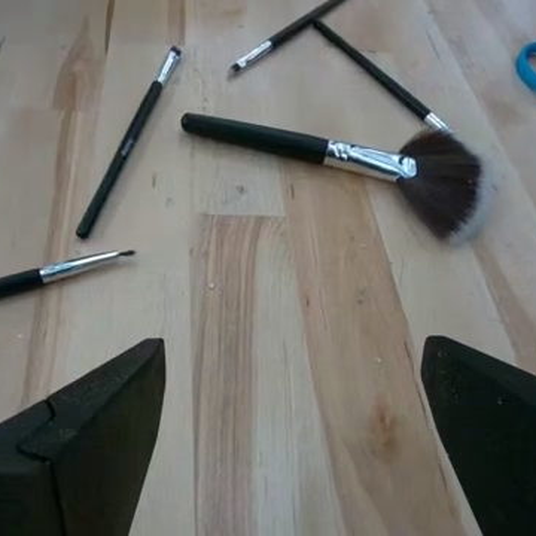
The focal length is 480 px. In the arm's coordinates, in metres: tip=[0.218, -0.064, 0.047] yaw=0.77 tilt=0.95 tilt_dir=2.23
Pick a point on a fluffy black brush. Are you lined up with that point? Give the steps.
Fluffy black brush: pixel (344, 154)
Where the gripper would land if it went straight down: (255, 432)
Offset right in the image ≈ 0.041 m
Offset up in the image ≈ 0.129 m
Image right, in the arm's axes = (cos(yaw), sin(yaw)) = (cos(0.77), sin(0.77)) = (0.718, 0.696)
Image up, in the arm's axes = (-sin(yaw), cos(yaw)) = (-0.696, 0.718)
Move = offset right * image right + offset up * image up = 0.041 * (0.718, 0.696) + 0.129 * (-0.696, 0.718) = (-0.060, 0.121) m
Goal = tip + move = (0.218, -0.064) + (-0.060, 0.121) = (0.158, 0.057) m
Distance to move = sqrt((-0.060)^2 + 0.121^2) = 0.135 m
Lined up (within 0.02 m)? 0.135 >= 0.02, so no
